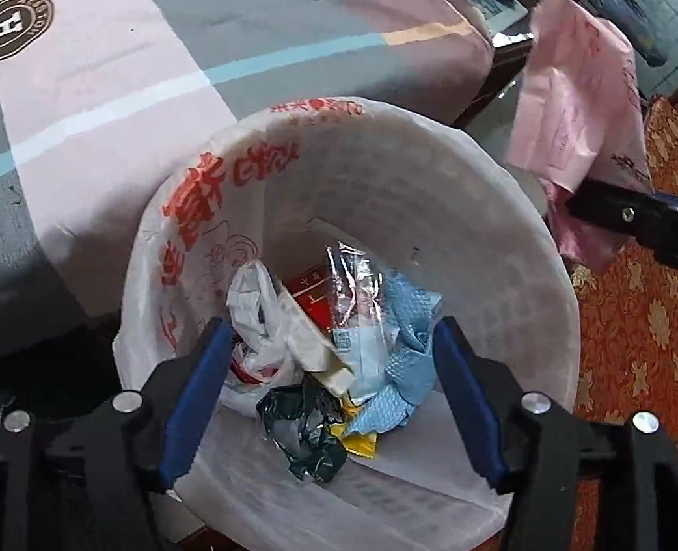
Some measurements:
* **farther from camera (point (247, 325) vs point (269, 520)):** Point (247, 325).
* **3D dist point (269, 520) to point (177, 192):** 165 mm.
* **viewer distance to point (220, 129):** 212 mm.
